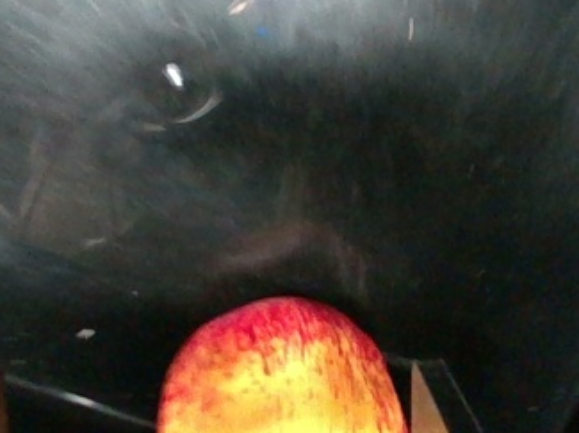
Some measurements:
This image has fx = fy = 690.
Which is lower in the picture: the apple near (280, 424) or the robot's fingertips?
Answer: the apple near (280, 424)
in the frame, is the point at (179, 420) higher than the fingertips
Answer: nope
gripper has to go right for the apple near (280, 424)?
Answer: yep
